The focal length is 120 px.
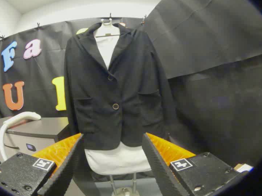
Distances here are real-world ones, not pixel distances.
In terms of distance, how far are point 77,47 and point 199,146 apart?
3.211 ft

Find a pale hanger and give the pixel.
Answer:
(107,29)

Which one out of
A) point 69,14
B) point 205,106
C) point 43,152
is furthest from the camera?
point 69,14

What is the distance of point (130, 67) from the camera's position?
18.04 inches

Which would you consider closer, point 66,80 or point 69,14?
point 66,80

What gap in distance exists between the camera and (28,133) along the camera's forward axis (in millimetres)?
277

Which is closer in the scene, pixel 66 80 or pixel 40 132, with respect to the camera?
pixel 40 132

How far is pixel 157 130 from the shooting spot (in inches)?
17.28

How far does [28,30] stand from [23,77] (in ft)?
2.01

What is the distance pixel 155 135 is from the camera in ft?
1.42

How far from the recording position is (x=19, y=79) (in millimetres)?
676

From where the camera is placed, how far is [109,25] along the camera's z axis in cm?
47.8

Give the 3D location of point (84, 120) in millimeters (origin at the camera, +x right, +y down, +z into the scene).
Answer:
(-174, 100, 413)

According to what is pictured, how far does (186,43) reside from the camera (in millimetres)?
568

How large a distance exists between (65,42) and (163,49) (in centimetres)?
83.3

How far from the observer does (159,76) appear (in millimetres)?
491

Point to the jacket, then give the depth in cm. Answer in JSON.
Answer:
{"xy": [115, 91], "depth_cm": 44.2}

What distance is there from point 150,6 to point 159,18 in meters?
0.79

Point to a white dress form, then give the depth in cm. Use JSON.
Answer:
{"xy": [117, 161], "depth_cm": 38.9}

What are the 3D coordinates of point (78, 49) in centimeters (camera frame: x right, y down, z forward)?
(-22.5, -24.5, 43.4)
